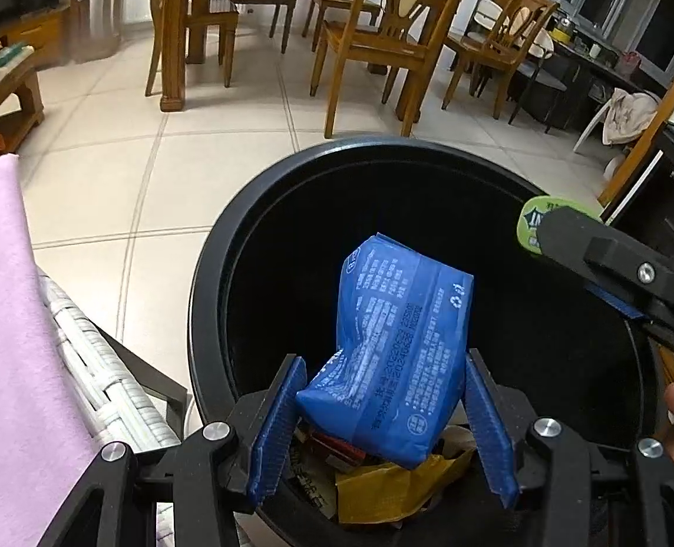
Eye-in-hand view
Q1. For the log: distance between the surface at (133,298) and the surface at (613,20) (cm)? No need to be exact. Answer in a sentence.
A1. As the crow flies, the surface at (133,298) to the surface at (613,20) is 535 cm.

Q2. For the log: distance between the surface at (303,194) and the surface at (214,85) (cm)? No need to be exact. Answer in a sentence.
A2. As the crow flies, the surface at (303,194) to the surface at (214,85) is 199 cm.

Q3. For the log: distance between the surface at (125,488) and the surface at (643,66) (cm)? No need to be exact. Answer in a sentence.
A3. As the crow flies, the surface at (125,488) to the surface at (643,66) is 514 cm.

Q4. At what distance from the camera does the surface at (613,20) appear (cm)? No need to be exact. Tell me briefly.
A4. The surface at (613,20) sits 267 cm from the camera.

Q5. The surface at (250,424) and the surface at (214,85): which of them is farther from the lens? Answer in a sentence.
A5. Looking at the surface at (250,424) and the surface at (214,85), the one further back is the surface at (214,85).

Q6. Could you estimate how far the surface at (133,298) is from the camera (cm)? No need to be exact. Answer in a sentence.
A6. From the viewpoint of this photo, the surface at (133,298) is 92 cm away.

